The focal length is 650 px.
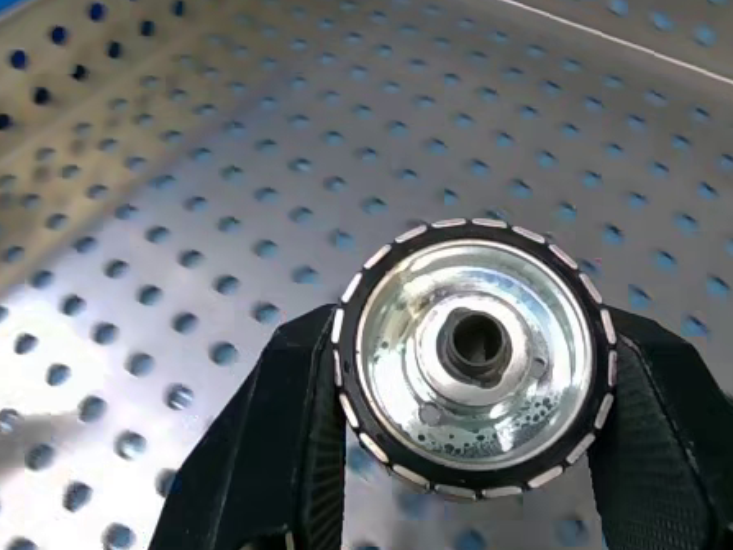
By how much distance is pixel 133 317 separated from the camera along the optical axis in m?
0.178

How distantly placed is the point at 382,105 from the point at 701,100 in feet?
0.339

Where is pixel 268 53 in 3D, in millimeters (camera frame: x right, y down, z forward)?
(-37, -82, 240)

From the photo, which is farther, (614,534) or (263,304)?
(263,304)

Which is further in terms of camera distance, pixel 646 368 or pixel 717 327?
pixel 717 327

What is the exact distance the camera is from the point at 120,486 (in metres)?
0.152

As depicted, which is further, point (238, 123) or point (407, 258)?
point (238, 123)

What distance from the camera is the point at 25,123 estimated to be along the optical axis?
22.3cm

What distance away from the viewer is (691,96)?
0.205 metres

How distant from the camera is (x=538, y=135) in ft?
0.664

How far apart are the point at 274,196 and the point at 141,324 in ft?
0.178

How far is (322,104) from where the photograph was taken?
22.1 cm

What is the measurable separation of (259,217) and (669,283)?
116 mm

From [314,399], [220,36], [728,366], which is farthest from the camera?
[220,36]

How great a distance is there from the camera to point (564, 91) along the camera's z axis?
8.35 inches

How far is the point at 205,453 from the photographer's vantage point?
0.227 feet

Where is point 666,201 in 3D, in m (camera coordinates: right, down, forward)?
(0.086, -0.021, 0.183)

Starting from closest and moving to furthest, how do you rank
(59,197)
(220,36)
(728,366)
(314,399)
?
(314,399), (728,366), (59,197), (220,36)

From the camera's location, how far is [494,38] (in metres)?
0.231

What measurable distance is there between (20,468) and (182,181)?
93 mm

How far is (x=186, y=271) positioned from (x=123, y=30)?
0.349ft

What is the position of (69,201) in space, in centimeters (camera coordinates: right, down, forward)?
(-9.3, -2.3, 20.4)

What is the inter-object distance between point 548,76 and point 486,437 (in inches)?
6.63
